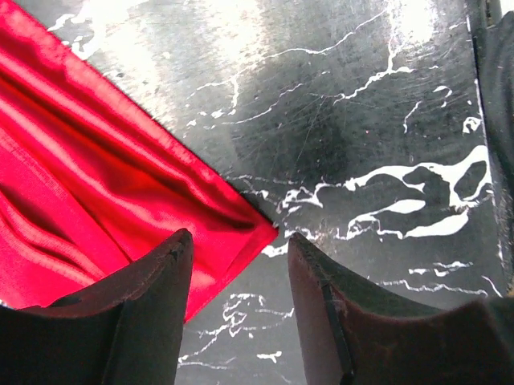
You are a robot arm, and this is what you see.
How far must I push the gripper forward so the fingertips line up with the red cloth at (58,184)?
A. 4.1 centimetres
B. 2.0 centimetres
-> A. 4.1 centimetres
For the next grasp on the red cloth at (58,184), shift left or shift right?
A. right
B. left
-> B. left
